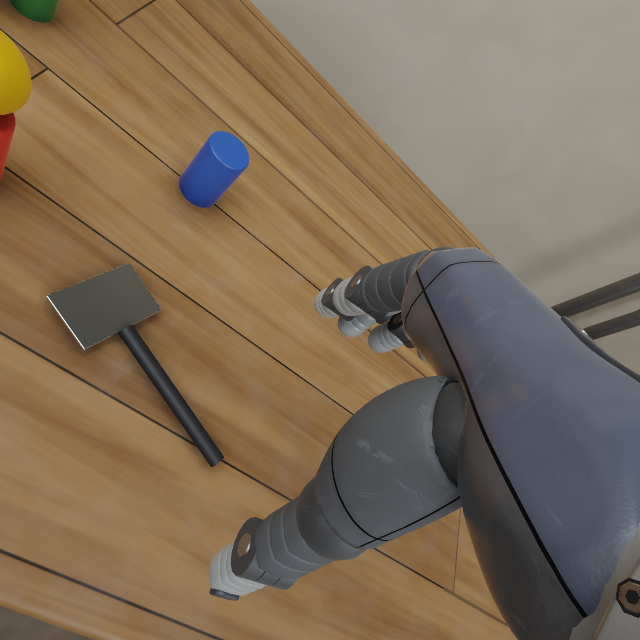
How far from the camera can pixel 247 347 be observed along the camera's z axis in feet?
1.815

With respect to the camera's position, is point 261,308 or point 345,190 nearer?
point 261,308

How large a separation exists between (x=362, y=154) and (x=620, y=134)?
1409 millimetres

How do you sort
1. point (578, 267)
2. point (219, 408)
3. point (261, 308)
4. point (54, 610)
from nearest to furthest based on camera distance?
1. point (54, 610)
2. point (219, 408)
3. point (261, 308)
4. point (578, 267)

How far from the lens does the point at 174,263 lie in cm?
53.1

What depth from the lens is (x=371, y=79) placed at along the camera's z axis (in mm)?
1844

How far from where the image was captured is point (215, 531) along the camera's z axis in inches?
17.79

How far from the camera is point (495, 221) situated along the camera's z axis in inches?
85.17

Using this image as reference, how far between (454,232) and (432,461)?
969mm

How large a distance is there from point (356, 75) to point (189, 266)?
5.298ft

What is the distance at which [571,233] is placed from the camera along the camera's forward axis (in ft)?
6.900

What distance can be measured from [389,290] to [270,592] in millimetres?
421

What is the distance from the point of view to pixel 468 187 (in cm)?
207.4

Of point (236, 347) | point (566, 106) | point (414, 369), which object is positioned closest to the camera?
point (236, 347)

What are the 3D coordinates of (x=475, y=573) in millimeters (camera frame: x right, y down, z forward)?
(220, 358, 661)

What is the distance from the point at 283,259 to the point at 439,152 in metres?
1.587

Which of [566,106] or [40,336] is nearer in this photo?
[40,336]

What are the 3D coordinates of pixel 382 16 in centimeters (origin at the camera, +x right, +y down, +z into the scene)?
(22.3, -108.3, 167.3)

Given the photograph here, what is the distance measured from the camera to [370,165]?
0.880 m

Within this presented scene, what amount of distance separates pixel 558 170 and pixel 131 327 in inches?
77.02

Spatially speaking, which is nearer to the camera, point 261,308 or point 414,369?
point 261,308

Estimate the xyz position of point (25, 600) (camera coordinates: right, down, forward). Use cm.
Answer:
(-21.7, 20.7, 34.6)

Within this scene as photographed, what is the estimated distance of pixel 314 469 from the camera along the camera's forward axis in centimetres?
55.1
